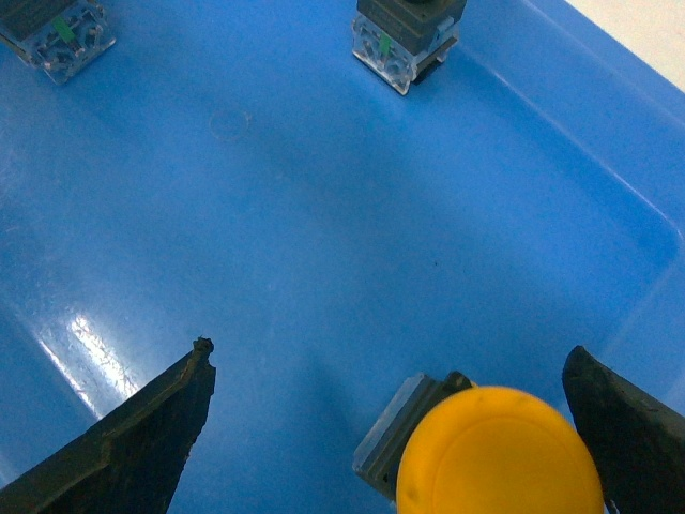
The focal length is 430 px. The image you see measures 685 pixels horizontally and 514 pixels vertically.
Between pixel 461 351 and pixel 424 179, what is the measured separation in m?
0.069

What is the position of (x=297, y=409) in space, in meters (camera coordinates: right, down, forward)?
(-0.017, 0.048, 0.142)

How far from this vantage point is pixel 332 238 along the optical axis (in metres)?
0.162

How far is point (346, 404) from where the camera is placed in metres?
0.144

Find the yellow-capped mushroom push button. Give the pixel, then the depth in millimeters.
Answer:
[499,450], 75 millimeters

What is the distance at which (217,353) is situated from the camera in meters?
0.146

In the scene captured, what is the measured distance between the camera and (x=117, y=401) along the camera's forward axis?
139 millimetres

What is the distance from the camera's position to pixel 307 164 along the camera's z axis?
170mm

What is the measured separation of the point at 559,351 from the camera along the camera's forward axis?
0.155 meters

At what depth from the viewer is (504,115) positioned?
183 mm

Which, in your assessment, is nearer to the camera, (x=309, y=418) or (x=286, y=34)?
(x=309, y=418)

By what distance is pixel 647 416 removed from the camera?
0.251ft

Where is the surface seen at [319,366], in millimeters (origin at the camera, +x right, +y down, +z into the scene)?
(-10, 35, 147)

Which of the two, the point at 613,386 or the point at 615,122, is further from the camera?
the point at 615,122

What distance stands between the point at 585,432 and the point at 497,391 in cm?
3.0

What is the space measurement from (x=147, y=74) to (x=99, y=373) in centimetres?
12.1

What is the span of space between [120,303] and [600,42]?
20.2 centimetres

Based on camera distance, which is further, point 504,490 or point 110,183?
point 110,183
